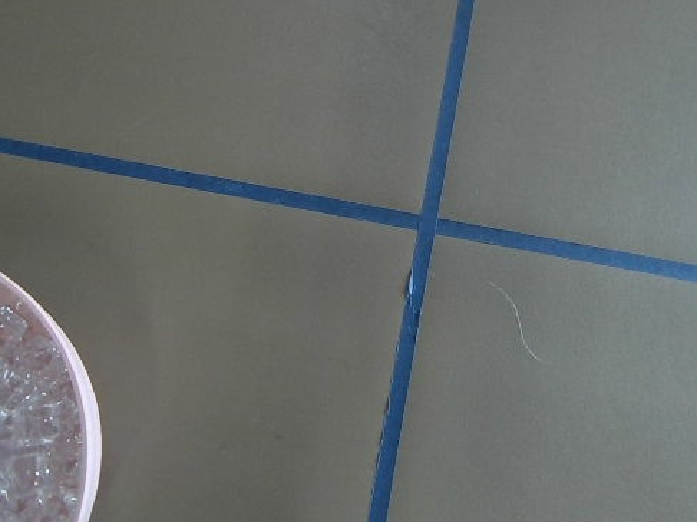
Prompt: depth of the point at (86,188)
[A] 74.9 centimetres
[B] 40.2 centimetres
Response: [B] 40.2 centimetres

Prompt: Please estimate how far the point at (211,32) lies from the point at (271,367).
[A] 13.9 centimetres
[B] 21.9 centimetres
Response: [B] 21.9 centimetres

Prompt: Say how far the point at (296,342) is from the point at (211,407).
[A] 3.6 centimetres
[B] 1.3 centimetres
[C] 2.1 centimetres
[D] 6.1 centimetres
Response: [D] 6.1 centimetres

Prompt: Camera distance of the point at (271,367)?
[A] 97.7 centimetres
[B] 38.6 centimetres
[C] 155.5 centimetres
[D] 61.4 centimetres
Response: [B] 38.6 centimetres

Prompt: How far into the scene is the point at (200,179), counting from the camera?
[A] 21.3 centimetres
[B] 40.5 centimetres
Response: [B] 40.5 centimetres

Prompt: What's the length of the vector from the point at (200,179) to the point at (86,188)?
[A] 4.9 centimetres
[B] 7.0 centimetres
[C] 3.4 centimetres
Response: [B] 7.0 centimetres

Prompt: Quick one: depth of the point at (211,32)?
[A] 19.6 centimetres
[B] 42.4 centimetres
[C] 9.0 centimetres
[D] 91.9 centimetres
Response: [B] 42.4 centimetres

